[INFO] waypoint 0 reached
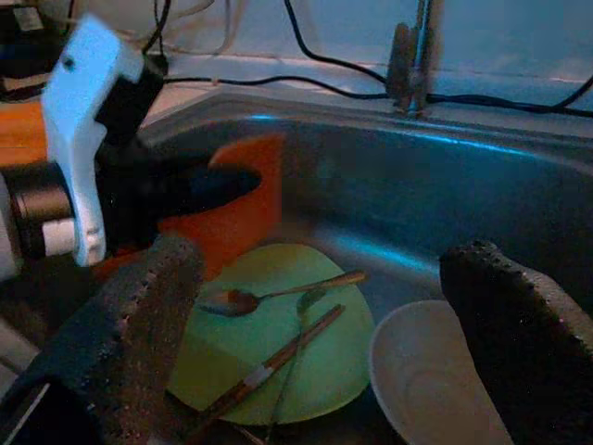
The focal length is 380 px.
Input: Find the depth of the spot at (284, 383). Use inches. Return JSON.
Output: {"value_in": 13.2}
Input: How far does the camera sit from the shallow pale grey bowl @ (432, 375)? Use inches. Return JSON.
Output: {"value_in": 13.1}
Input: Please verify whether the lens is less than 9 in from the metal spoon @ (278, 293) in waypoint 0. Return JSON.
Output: {"value": false}
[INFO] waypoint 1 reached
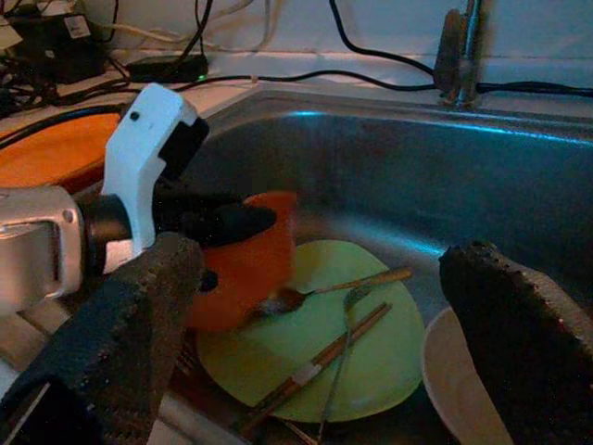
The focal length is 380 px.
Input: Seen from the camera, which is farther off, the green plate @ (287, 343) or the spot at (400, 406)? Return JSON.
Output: {"value": "green plate @ (287, 343)"}
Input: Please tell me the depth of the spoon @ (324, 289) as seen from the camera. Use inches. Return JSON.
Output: {"value_in": 16.6}
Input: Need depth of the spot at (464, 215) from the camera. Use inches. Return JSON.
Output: {"value_in": 16.3}
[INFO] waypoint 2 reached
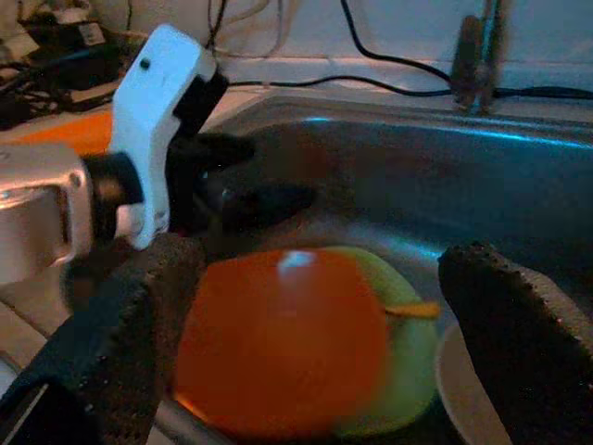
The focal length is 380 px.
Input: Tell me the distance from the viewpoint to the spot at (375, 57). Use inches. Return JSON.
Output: {"value_in": 17.3}
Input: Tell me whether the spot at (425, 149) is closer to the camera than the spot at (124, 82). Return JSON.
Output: {"value": false}
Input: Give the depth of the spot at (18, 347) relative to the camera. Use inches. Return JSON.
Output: {"value_in": 8.1}
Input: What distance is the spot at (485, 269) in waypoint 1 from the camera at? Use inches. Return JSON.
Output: {"value_in": 3.2}
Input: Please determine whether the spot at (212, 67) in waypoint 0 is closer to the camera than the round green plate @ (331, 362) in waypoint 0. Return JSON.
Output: {"value": false}
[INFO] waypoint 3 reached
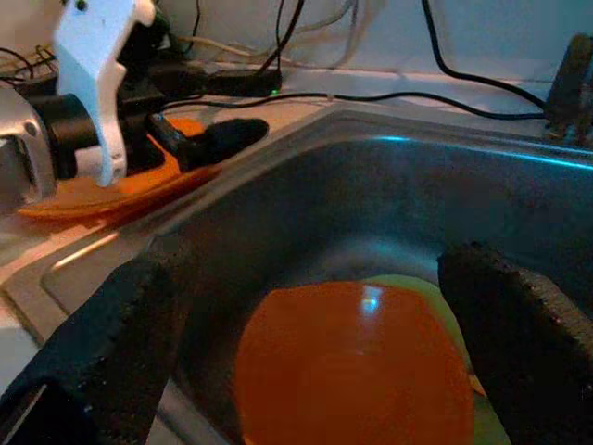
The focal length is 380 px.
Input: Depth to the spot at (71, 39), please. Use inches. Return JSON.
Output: {"value_in": 7.5}
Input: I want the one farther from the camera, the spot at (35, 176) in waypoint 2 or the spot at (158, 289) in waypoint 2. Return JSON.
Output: {"value": "spot at (35, 176) in waypoint 2"}
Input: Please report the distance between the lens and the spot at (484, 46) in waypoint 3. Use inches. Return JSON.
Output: {"value_in": 16.1}
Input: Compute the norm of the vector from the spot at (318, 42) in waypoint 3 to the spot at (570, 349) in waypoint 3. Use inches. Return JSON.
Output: {"value_in": 22.1}
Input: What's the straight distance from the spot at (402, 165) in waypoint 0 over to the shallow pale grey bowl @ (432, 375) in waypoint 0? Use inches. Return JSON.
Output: {"value_in": 8.5}
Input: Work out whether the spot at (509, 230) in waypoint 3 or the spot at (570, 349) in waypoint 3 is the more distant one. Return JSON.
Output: {"value": "spot at (509, 230) in waypoint 3"}
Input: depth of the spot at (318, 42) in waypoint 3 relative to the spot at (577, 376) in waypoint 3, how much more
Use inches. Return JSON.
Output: {"value_in": 19.2}
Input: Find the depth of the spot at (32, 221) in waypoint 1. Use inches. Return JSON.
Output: {"value_in": 7.0}
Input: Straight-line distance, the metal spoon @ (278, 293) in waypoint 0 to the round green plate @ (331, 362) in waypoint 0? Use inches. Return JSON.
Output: {"value_in": 4.0}
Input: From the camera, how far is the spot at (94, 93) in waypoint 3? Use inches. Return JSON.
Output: {"value_in": 7.6}
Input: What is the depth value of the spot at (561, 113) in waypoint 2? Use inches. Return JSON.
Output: {"value_in": 14.4}
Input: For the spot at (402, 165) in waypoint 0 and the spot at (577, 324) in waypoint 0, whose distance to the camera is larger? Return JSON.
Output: {"value": "spot at (402, 165) in waypoint 0"}
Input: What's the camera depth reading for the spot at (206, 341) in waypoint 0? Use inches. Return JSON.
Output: {"value_in": 14.6}
